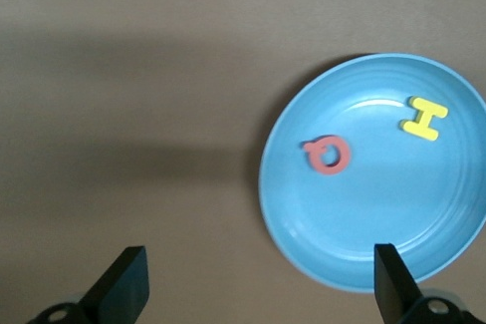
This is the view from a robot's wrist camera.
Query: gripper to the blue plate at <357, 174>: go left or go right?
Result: right
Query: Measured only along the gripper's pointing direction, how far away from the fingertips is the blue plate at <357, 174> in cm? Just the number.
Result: 15.4
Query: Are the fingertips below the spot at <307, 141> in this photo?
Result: yes
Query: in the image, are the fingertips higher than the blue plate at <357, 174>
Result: no
